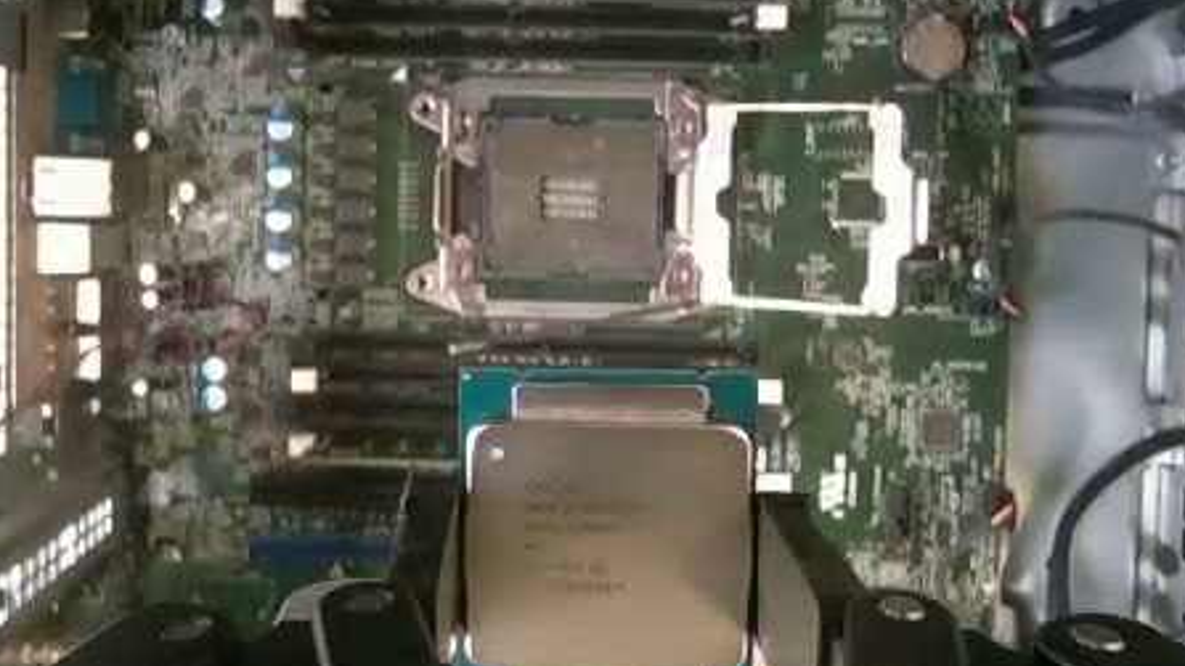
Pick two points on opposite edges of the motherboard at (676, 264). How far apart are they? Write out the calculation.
Physical span: about 27.6 cm
Edges: (135, 263), (1002, 266)
Span in pixels = sqrt((1002 - 135)^2 + (266 - 263)^2) = 867 px
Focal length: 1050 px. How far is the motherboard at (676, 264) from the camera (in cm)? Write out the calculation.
Depth = focal length * physical span / span in pixels = 1050 * 27.6 / 867 = 33.4 cm
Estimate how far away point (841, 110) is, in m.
0.333
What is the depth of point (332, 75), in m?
0.337
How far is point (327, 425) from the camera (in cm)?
32.7
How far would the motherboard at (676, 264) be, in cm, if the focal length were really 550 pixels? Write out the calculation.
Depth = focal length * physical span / span in pixels = 550 * 27.6 / 867 = 17.5 cm
